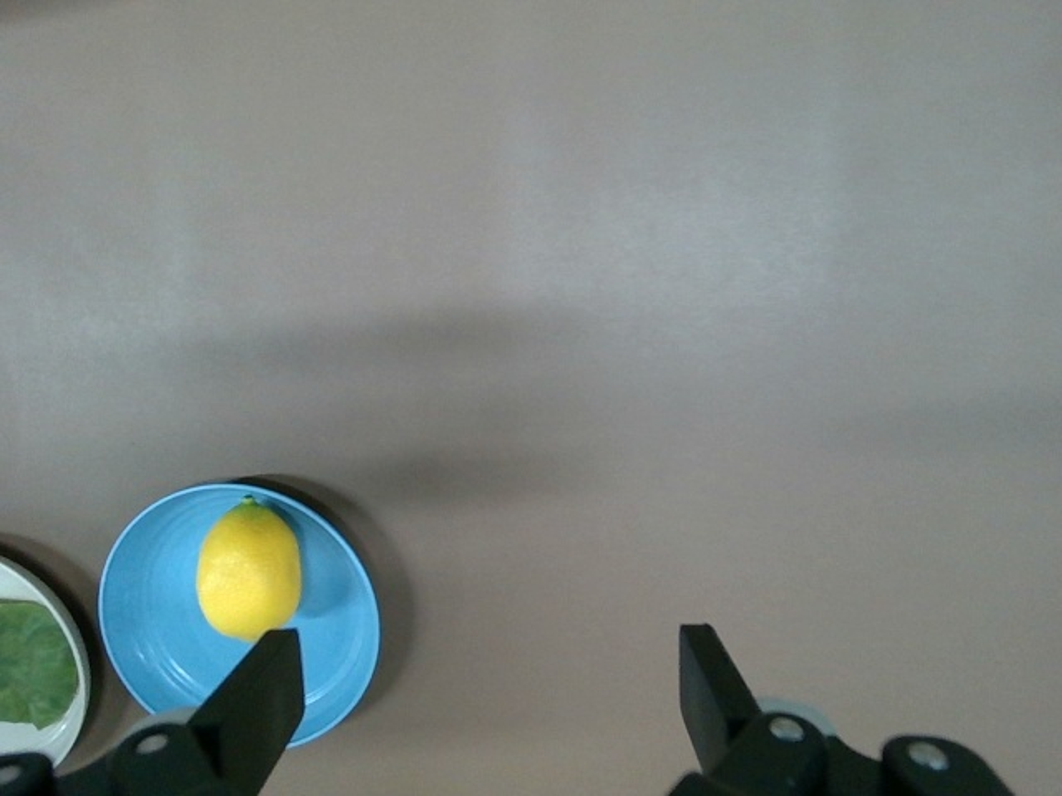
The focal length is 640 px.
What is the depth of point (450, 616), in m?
0.460
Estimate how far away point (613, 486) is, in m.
0.437
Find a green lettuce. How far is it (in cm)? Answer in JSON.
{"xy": [38, 670], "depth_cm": 47.4}
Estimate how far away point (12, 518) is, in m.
0.471
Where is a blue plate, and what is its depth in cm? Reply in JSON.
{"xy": [171, 659], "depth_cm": 46.7}
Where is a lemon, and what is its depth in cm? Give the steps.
Location: (249, 576)
Endpoints: (208, 533), (291, 616)
Apparent span = √((291 − 208)² + (616 − 533)²) = 117 px
Actual span ≈ 7.6 cm
Depth = focal length × actual span ÷ apparent span = 640 × 7.6 ÷ 117 = 41.6 cm
